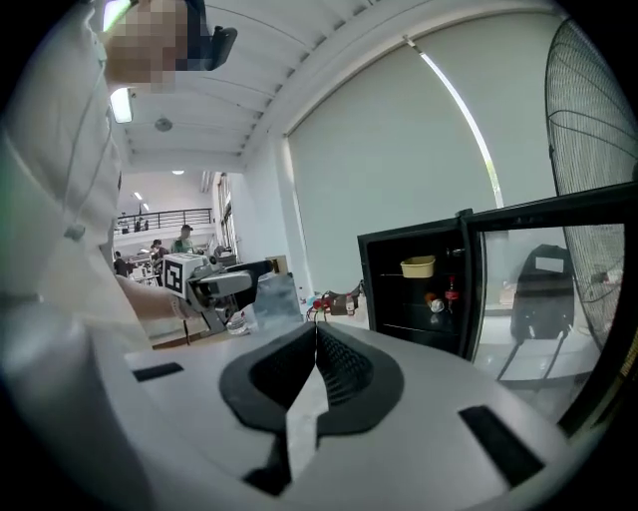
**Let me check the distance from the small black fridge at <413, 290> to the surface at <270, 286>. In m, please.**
1.286 m

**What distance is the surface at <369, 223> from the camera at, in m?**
1.207 m or so.

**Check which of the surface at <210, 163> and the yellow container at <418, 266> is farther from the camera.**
The surface at <210, 163> is the farther one.

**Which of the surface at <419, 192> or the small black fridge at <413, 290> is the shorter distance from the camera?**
The small black fridge at <413, 290> is the nearer one.

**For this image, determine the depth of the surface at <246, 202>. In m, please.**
Somewhere near 2.527 m.

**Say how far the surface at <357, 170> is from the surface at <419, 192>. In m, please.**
Approximately 0.554 m.

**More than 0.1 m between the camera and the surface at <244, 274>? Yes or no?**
Yes.

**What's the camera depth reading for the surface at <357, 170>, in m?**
It's 1.183 m away.

